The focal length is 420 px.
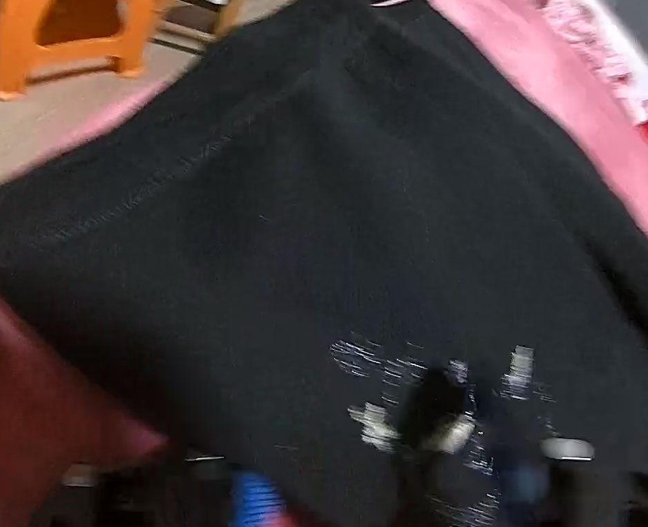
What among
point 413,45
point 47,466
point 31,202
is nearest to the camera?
point 47,466

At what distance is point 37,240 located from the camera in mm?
93

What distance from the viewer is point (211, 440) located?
0.312 feet

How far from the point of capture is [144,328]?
0.323ft

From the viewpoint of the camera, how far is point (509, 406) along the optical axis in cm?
14.3

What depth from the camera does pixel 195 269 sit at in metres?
0.112

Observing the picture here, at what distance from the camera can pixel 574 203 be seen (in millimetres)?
232

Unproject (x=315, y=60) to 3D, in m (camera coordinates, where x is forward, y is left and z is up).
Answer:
(0.185, 0.007, 0.095)

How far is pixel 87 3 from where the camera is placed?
0.635 metres

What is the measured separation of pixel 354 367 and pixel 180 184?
0.075 meters

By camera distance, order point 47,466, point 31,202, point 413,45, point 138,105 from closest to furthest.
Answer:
point 47,466
point 31,202
point 138,105
point 413,45

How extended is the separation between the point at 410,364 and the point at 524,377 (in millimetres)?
60

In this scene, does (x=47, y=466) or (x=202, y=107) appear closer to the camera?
(x=47, y=466)

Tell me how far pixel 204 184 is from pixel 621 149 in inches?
29.51

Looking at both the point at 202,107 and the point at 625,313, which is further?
the point at 625,313

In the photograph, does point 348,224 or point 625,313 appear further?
point 625,313

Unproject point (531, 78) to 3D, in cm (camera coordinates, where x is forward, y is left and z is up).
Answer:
(43.5, -24.4, 22.7)

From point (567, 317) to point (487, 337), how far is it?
69 millimetres

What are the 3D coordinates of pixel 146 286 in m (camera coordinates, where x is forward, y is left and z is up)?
(0.103, 0.046, -0.006)

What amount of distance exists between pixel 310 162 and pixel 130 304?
8.3cm

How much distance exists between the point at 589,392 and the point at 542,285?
61 mm

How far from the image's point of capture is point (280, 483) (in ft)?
0.321

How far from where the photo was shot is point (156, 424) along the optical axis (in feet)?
0.304
